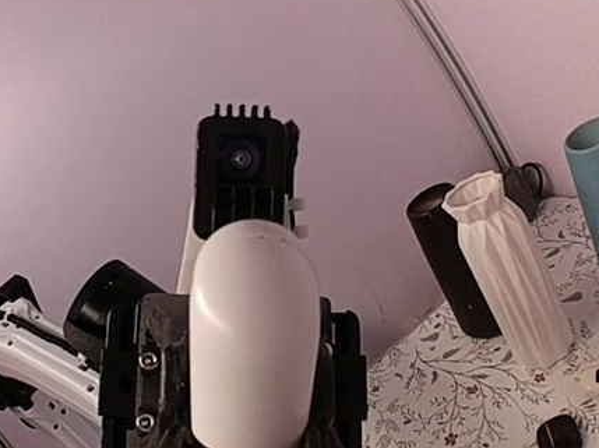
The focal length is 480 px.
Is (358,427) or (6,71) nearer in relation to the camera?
(358,427)

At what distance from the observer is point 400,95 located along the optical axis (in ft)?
2.557

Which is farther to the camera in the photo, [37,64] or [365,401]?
[37,64]

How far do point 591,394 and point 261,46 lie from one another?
2.114ft

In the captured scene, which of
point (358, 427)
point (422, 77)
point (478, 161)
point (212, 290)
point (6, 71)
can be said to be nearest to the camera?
point (212, 290)

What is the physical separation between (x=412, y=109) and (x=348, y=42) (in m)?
0.159

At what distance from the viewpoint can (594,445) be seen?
0.379 metres

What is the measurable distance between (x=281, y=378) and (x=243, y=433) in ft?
0.042

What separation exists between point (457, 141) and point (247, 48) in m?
0.406

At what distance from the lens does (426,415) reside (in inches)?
22.44

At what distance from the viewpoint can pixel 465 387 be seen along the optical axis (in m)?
0.570

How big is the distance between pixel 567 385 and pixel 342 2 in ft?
2.134

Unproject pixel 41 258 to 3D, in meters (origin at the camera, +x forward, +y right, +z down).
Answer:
(0.626, -0.376, 0.055)

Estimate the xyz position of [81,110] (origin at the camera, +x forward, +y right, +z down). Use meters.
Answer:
(0.623, -0.312, -0.163)

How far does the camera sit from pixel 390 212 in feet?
2.606

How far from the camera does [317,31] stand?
72.2 cm

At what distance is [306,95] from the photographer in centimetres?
72.7

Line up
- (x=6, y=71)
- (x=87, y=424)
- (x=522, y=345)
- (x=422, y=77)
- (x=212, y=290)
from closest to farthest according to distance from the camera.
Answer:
(x=212, y=290), (x=87, y=424), (x=522, y=345), (x=6, y=71), (x=422, y=77)

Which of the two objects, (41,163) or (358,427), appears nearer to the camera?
(358,427)

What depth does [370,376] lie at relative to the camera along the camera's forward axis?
2.334 ft

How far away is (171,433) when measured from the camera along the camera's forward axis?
8.5cm

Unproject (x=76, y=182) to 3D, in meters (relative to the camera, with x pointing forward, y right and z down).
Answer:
(0.632, -0.320, -0.059)

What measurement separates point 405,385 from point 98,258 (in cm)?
48.1
